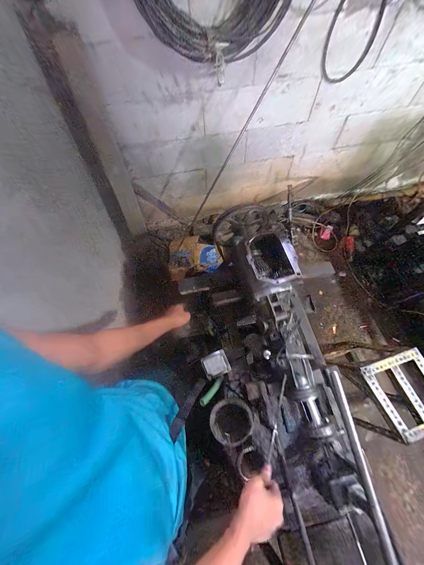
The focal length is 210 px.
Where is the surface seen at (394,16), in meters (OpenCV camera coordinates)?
(0.750, -1.092, 0.858)

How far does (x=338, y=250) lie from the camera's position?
1.524 meters

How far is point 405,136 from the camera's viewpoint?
134.8cm

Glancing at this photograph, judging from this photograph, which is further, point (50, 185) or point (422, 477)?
point (422, 477)

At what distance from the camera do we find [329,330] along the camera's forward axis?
136.4 centimetres

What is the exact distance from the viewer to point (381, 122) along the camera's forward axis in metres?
1.250

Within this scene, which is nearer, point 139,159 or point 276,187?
point 139,159

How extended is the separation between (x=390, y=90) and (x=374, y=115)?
110 millimetres

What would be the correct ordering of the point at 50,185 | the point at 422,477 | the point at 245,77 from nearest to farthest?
the point at 50,185, the point at 245,77, the point at 422,477

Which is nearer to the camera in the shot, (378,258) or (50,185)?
(50,185)

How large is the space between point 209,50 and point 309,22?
422mm

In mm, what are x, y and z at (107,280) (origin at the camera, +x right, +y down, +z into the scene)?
(-551, -8, 1099)

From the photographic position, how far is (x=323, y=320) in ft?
4.521

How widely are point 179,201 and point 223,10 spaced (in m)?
0.941

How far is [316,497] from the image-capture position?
505mm

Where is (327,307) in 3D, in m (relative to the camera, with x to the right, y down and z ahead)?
(0.776, 0.169, 1.405)

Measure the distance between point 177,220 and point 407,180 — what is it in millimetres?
1862

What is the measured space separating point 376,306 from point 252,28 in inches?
58.81

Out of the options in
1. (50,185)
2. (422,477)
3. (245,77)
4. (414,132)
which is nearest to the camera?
(50,185)

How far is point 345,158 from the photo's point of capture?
142.5 cm

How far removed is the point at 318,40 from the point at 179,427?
4.891 ft

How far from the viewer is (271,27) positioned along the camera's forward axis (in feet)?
2.480

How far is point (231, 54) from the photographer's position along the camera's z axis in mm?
812
